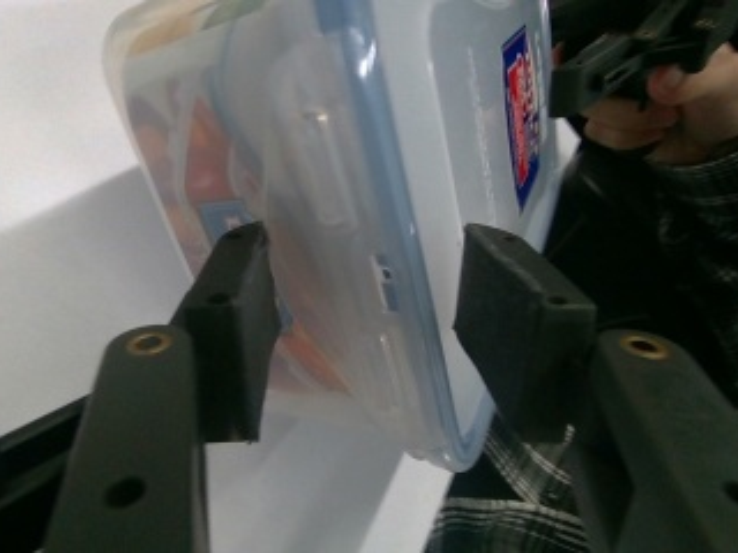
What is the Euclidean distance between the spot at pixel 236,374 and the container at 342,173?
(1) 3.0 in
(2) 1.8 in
(2)
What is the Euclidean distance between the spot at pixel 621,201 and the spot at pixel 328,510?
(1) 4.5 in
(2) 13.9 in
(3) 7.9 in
(2)
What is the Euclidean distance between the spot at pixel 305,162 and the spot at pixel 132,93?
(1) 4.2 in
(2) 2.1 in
(2)
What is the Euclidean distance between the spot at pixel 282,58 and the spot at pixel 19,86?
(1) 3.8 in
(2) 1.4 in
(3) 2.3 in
(1)
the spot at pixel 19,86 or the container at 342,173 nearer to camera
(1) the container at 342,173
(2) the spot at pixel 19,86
(1)
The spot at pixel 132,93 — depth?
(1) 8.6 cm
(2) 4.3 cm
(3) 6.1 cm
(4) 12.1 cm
(4)
